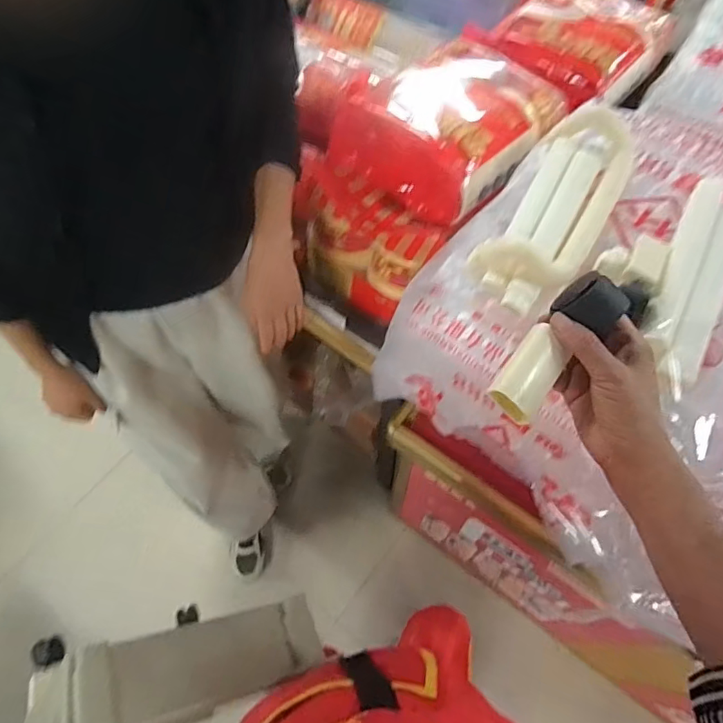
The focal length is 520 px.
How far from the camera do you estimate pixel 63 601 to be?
5.415 feet

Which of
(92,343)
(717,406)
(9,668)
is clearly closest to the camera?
(717,406)

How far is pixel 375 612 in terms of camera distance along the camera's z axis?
136.1cm

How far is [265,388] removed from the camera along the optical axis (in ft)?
3.46

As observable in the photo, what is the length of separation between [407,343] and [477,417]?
0.13 metres

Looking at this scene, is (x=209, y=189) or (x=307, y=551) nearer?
(x=209, y=189)

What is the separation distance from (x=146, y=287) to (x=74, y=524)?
1333 millimetres

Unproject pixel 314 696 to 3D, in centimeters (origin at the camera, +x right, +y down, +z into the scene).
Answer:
(-4.2, 29.9, 46.2)

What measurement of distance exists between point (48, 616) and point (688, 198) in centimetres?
197.4

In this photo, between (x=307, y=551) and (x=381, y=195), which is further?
(x=307, y=551)

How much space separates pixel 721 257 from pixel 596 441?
35.1 centimetres

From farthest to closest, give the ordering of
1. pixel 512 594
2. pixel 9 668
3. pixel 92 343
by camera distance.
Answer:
pixel 9 668, pixel 512 594, pixel 92 343

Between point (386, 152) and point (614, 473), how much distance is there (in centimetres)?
54.0

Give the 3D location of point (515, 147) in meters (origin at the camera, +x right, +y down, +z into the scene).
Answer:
(0.212, -0.295, 0.714)

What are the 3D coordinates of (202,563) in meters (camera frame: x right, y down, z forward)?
(-0.531, 0.674, 1.725)

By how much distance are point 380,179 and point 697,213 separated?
0.41 m

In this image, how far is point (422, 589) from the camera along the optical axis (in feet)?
4.50

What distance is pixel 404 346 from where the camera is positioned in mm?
658

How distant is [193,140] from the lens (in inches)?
24.18

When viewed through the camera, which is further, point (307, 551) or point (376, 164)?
point (307, 551)

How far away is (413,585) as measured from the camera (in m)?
1.40

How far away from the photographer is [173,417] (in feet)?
3.12

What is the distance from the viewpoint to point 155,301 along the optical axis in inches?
27.89
